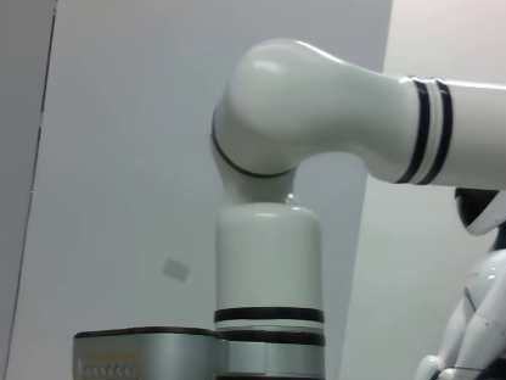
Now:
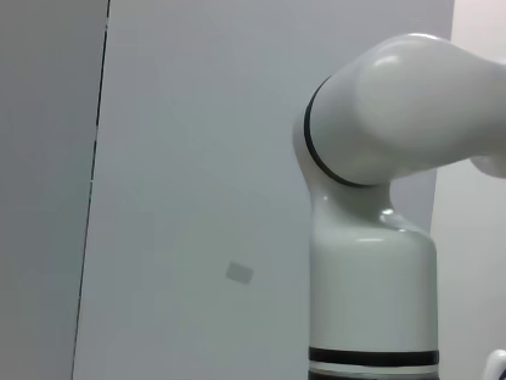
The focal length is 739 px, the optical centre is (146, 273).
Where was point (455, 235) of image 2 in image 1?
[394, 244]
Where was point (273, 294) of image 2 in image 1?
[207, 291]
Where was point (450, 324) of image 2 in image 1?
[386, 330]
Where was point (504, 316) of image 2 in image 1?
[437, 323]
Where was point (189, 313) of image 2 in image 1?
[125, 307]
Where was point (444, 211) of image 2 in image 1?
[385, 220]
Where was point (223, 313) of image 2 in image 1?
[158, 308]
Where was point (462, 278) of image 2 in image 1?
[399, 285]
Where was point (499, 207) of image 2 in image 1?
[437, 218]
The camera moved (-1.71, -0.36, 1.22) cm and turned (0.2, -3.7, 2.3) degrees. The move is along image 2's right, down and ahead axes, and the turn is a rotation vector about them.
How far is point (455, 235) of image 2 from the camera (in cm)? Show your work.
Same point in image 1: (394, 244)
Lens distortion: small
With the camera's turn undone = (394, 244) rotated by (-0.2, 3.7, -2.3) degrees = (447, 235)
Parallax in x = 447 − 455 = -8 px, too small to triangulate
Depth by eye ≈ 244.6 cm
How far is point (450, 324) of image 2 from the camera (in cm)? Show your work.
Same point in image 1: (386, 330)
Lens distortion: small
With the camera's turn undone = (386, 330) rotated by (-0.2, 3.7, -2.3) degrees = (442, 323)
Parallax in x = 442 − 450 = -8 px, too small to triangulate
Depth by eye ≈ 243.6 cm
